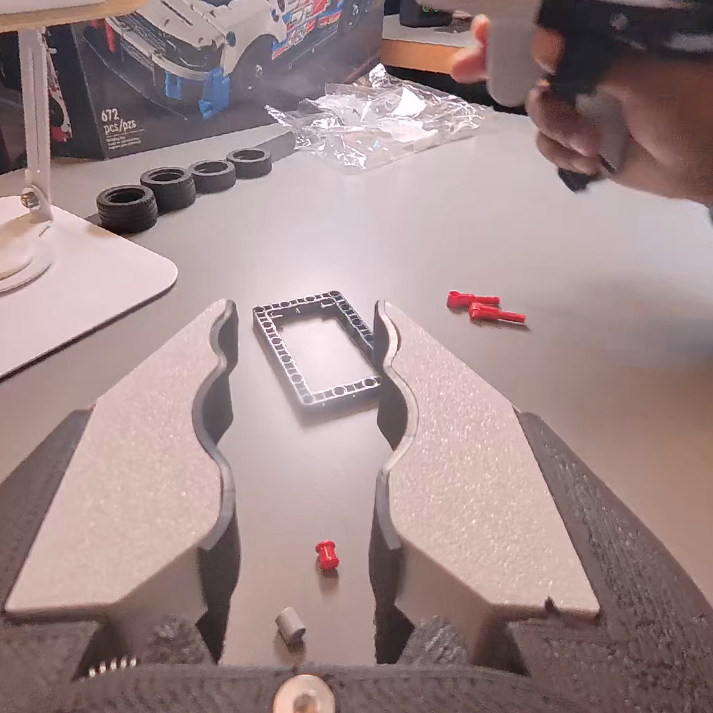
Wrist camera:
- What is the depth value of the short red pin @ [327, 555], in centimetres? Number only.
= 18.5
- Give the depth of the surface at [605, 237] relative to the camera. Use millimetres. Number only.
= 411
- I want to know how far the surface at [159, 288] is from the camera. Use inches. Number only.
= 12.6
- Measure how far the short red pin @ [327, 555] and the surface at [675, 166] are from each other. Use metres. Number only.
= 0.274
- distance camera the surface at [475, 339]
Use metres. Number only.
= 0.303
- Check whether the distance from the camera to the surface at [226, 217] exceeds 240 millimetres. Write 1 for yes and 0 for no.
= 1
